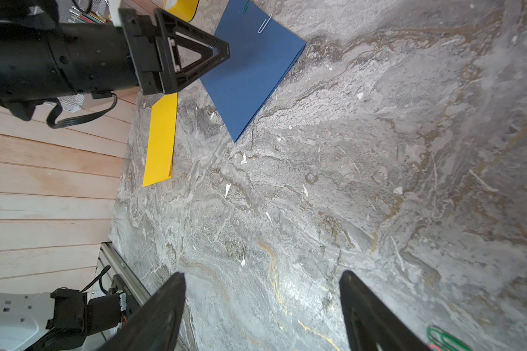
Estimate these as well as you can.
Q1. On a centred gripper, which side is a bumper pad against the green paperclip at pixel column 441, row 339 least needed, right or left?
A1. left

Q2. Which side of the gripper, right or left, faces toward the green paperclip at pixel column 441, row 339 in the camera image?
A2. right

